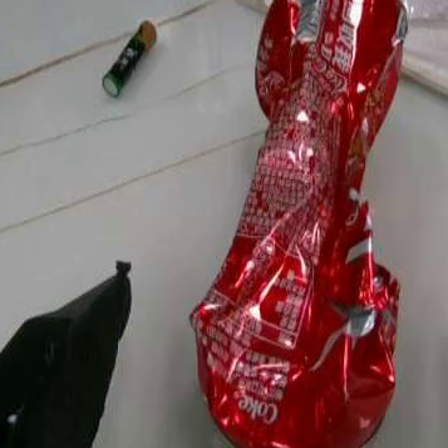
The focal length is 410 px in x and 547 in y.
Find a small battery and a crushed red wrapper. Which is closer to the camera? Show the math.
Small battery: pixel (129, 59), depth ≈ 21.2 cm
Crushed red wrapper: pixel (315, 264), depth ≈ 10.9 cm
Compare the depths: 10.9 < 21.2
Closer: crushed red wrapper
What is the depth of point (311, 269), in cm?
10.9
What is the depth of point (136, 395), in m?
0.14
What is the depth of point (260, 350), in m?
0.10
